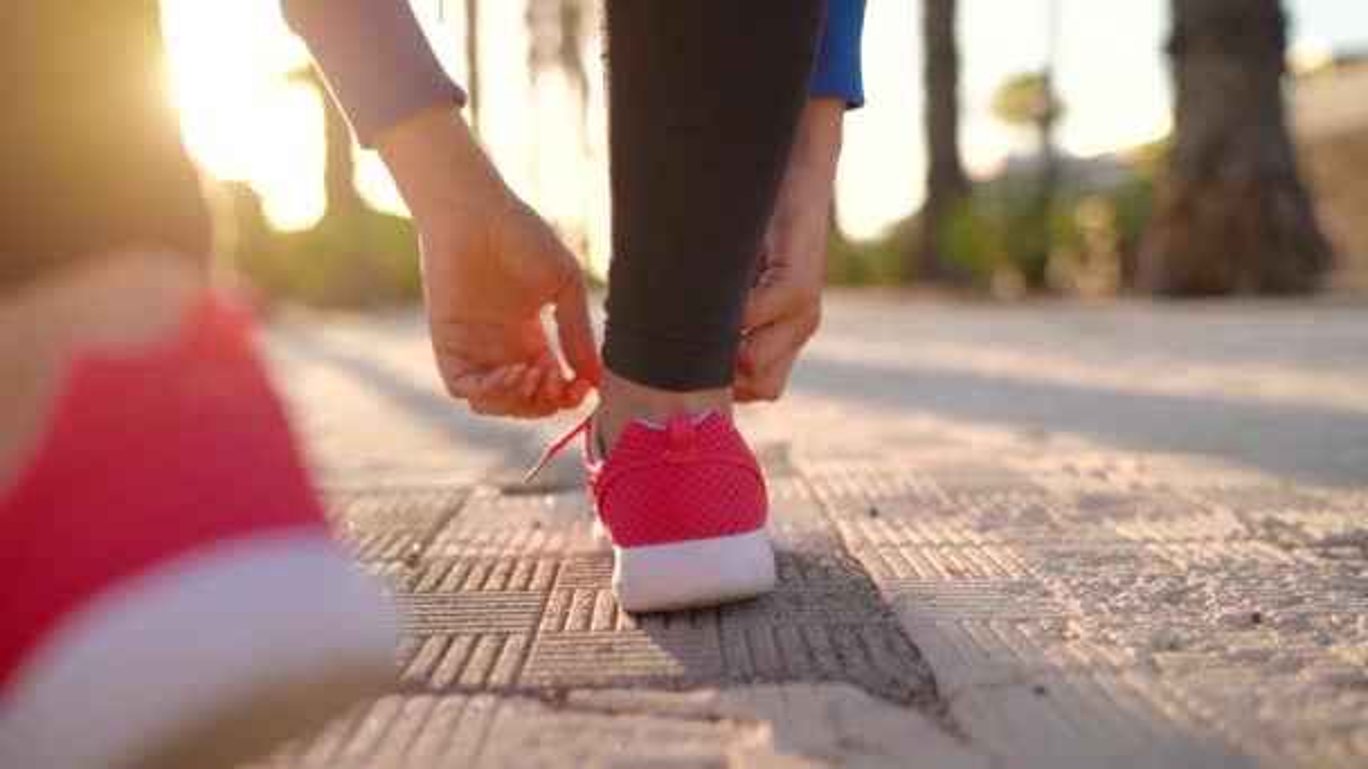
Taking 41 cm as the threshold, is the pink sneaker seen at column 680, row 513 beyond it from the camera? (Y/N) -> Y
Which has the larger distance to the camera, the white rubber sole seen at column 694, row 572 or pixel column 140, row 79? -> white rubber sole seen at column 694, row 572
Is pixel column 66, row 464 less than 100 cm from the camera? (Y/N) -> Y
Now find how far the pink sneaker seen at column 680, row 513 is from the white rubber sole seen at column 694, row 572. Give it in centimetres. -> 3.0
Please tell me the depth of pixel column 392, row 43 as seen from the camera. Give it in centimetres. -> 96.8
